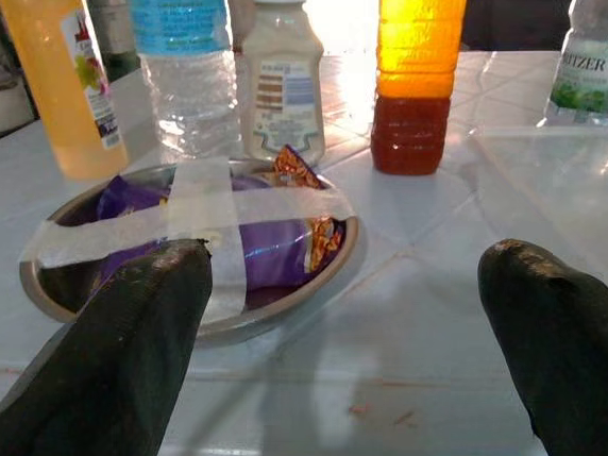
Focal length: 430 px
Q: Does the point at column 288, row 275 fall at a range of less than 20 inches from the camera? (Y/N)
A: Y
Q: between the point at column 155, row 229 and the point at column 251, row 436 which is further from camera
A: The point at column 155, row 229
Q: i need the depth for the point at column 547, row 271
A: 3.0 inches
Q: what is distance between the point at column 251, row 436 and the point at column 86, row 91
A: 10.9 inches
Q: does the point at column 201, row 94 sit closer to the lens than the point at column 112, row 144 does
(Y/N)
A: Y
